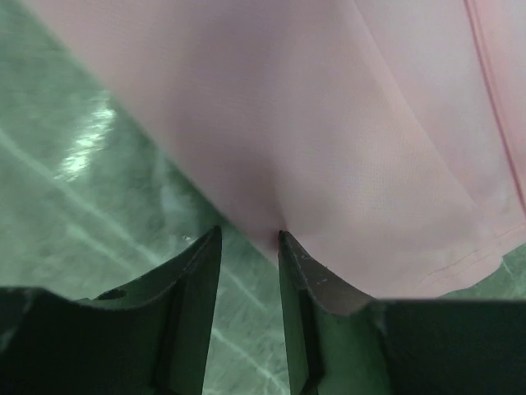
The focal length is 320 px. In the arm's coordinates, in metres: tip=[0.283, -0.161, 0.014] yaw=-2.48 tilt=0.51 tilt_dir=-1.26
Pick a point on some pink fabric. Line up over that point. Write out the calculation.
Pink fabric: at (358, 127)
Going straight down, the gripper lands at: (247, 230)
Offset right in the image ≈ 0.049 m
Offset up in the image ≈ 0.049 m
Image right, in the arm's axes = (cos(yaw), sin(yaw)) = (cos(-2.48), sin(-2.48)) = (-0.789, -0.614)
Image up, in the arm's axes = (-sin(yaw), cos(yaw)) = (0.614, -0.789)
Move = offset right × image right + offset up × image up = 0.049 × (-0.789, -0.614) + 0.049 × (0.614, -0.789) = (-0.009, -0.069) m
Goal = tip + move = (0.283, -0.161) + (-0.009, -0.069) = (0.274, -0.230) m
Length of the move = √((-0.009)² + (-0.069)²) = 0.070 m
Lined up before moving (within 0.02 m)? 0.070 ≥ 0.02, so no
